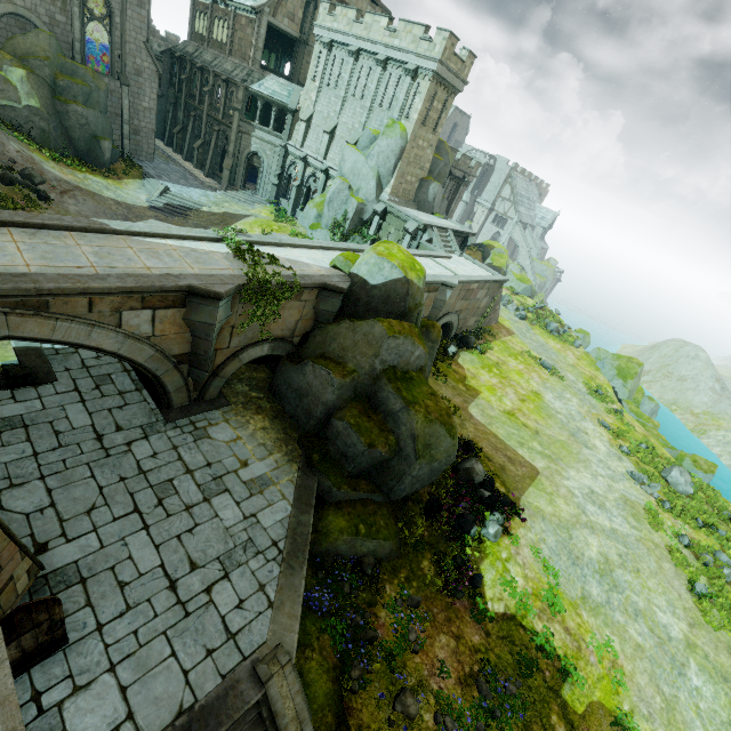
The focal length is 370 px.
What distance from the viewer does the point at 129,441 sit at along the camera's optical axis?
11320 mm

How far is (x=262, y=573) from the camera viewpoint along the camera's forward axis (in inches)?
380

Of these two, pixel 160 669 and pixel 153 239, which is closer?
pixel 160 669

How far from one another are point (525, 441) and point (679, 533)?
315 inches

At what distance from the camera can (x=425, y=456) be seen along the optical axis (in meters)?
12.7

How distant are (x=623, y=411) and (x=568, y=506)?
49.6 ft

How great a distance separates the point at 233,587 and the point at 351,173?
1136 inches

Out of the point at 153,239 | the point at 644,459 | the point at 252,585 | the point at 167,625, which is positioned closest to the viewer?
the point at 167,625

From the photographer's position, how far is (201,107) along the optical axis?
1469 inches

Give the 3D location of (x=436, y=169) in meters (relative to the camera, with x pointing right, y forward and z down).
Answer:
(6.13, 31.39, -16.82)

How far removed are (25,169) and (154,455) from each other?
2382 centimetres

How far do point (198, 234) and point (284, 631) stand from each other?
498 inches

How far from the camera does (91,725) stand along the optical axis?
6.59 m

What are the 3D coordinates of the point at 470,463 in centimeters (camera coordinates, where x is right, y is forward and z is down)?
(424, 1481, 396)

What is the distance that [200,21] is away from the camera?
3862 centimetres

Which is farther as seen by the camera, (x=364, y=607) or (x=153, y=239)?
(x=153, y=239)

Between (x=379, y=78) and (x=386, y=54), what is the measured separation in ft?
4.85

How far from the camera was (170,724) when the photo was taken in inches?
274

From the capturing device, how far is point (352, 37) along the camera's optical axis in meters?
28.8

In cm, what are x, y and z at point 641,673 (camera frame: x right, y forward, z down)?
(913, 1209, 1019)

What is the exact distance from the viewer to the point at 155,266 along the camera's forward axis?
10.8 metres

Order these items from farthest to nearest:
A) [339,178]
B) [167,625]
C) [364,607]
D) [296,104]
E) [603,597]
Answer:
[296,104] → [339,178] → [603,597] → [364,607] → [167,625]

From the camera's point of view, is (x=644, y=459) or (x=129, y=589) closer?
(x=129, y=589)
